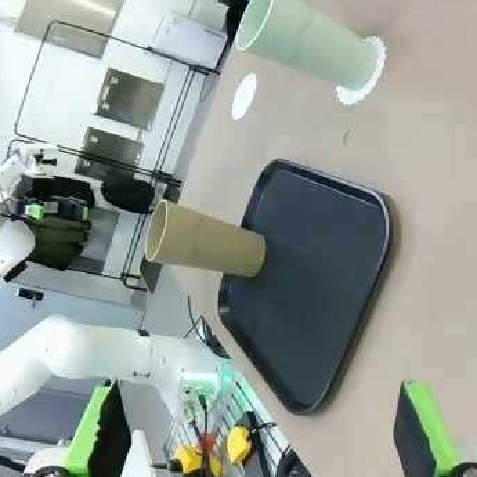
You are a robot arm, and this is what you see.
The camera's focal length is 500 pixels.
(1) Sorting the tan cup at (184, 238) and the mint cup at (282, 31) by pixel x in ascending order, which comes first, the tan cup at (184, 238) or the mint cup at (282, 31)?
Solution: The tan cup
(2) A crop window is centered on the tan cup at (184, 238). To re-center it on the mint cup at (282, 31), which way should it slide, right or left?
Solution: Right
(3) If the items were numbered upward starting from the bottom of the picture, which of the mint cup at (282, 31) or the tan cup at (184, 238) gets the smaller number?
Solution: The tan cup
